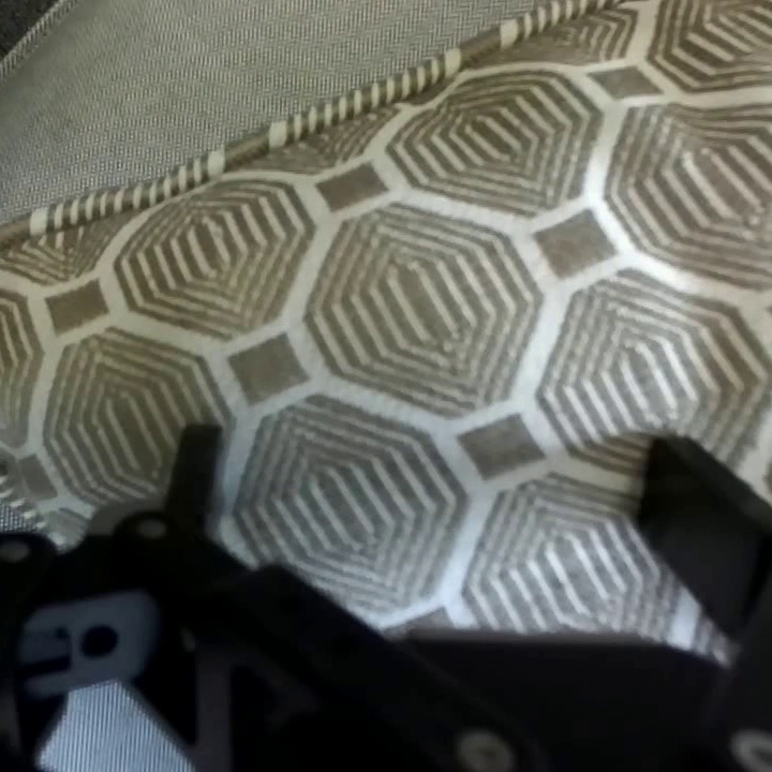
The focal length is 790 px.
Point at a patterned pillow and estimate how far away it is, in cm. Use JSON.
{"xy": [580, 245], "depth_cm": 16.3}
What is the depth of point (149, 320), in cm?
17.4
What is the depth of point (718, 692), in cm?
7.7
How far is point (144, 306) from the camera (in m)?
0.176
